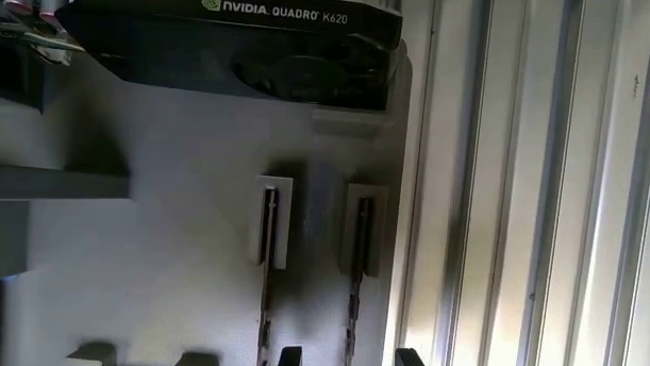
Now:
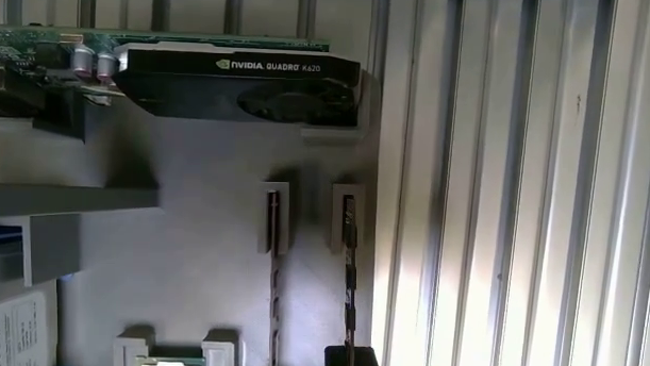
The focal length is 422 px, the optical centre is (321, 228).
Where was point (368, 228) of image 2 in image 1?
[386, 241]
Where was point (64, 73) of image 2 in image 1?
out of view
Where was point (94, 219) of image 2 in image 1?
[47, 209]
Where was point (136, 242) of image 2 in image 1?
[99, 240]
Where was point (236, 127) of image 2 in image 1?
[231, 106]
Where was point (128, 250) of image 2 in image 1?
[87, 250]
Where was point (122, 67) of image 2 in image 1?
[71, 0]
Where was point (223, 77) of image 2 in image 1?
[212, 22]
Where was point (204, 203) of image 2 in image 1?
[186, 198]
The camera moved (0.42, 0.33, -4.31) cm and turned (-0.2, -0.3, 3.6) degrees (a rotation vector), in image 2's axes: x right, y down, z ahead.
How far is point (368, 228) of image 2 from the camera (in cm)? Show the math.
In image 1: (386, 241)
Lens distortion: small
With the camera's turn undone = (386, 241) rotated by (0.2, 0.3, -3.6) degrees = (389, 235)
Shift in x = 389 - 368 = 21 px
Pixels from centre = 389 - 321 = 68 px
Depth = (focal length * move right - pixels from centre * move ahead) / shift = (422 * 0.42 - 68 * (-4.31)) / 21 = (177.24 - (-293.08)) / 21 = 470.32 / 21 = 22.4 cm
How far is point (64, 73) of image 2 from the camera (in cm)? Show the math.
In image 1: out of view, so can't triangulate
Estimated depth: about 16.1 cm
